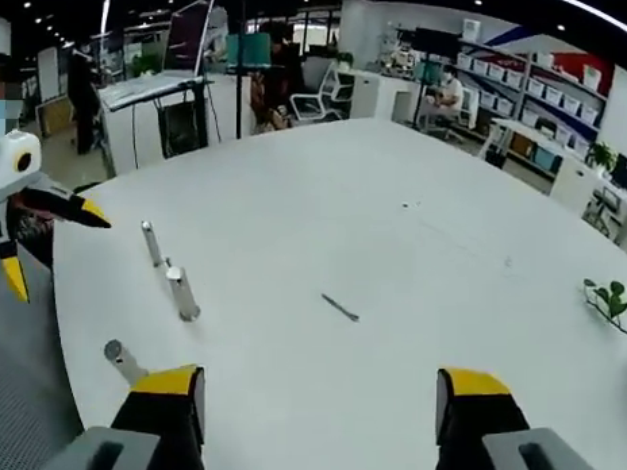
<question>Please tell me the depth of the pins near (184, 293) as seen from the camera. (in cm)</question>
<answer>approx. 25.9 cm</answer>
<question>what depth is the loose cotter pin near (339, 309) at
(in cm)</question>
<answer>approx. 31.6 cm</answer>
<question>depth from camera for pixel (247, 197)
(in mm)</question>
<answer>approx. 495 mm</answer>
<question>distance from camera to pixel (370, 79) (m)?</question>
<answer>approx. 3.104 m</answer>
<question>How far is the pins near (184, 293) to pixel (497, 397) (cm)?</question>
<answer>approx. 26.7 cm</answer>
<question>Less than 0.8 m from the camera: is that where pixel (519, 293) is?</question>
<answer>yes</answer>
